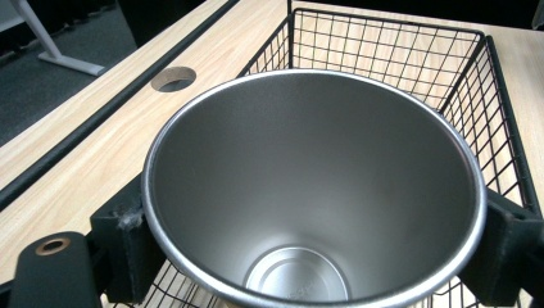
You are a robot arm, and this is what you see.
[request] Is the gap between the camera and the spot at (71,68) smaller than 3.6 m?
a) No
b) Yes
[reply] b
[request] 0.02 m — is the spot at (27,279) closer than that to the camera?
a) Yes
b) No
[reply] b
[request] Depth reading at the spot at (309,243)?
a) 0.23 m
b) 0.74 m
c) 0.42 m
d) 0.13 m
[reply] d
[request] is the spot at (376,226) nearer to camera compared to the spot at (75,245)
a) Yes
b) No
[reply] b
